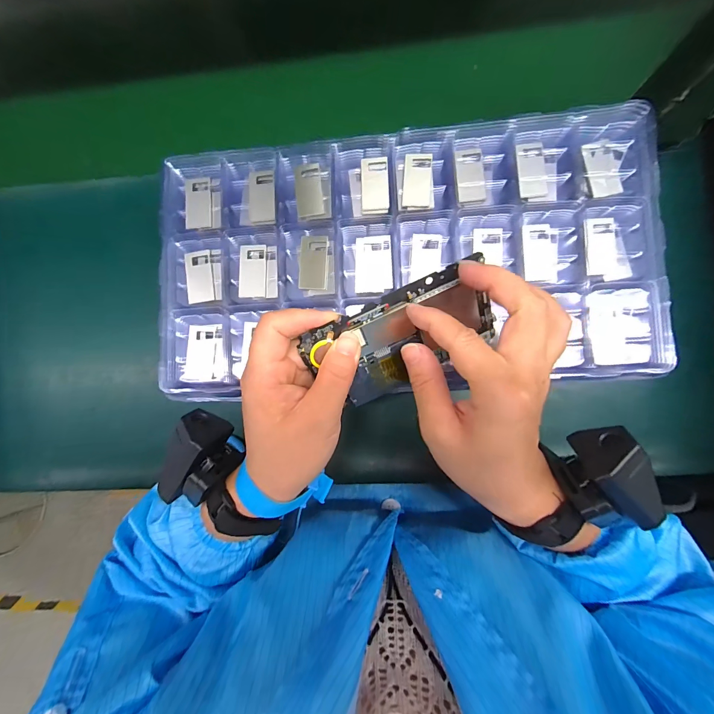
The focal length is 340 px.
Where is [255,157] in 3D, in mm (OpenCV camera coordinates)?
(-85, -169, 288)

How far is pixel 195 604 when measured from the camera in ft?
0.807

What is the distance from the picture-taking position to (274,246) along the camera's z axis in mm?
282

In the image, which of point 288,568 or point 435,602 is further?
point 288,568

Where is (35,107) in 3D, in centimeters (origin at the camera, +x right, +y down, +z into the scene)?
(-45.7, -35.5, 48.4)

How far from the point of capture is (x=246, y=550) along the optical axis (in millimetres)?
258

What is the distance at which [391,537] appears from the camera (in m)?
0.258

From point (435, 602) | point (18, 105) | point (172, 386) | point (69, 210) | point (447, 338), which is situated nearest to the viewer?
point (447, 338)

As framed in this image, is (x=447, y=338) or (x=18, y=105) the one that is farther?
(x=18, y=105)

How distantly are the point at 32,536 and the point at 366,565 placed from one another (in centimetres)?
149.6

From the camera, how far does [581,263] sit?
0.863 feet

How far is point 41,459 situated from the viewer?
0.395 meters

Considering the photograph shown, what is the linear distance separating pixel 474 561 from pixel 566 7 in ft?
2.118

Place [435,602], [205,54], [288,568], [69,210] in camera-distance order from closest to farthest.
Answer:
1. [435,602]
2. [288,568]
3. [69,210]
4. [205,54]

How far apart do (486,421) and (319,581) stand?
0.158m

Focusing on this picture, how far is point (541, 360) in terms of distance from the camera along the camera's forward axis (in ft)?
0.597

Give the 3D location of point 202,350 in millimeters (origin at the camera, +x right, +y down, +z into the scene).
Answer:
(-128, -5, 282)

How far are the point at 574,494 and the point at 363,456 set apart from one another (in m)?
0.209

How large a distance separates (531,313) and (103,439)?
0.503 m

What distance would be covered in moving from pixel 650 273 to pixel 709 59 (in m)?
0.155

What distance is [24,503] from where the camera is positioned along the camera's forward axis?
3.695 ft

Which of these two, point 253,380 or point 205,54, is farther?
point 205,54

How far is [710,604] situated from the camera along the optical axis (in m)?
0.205
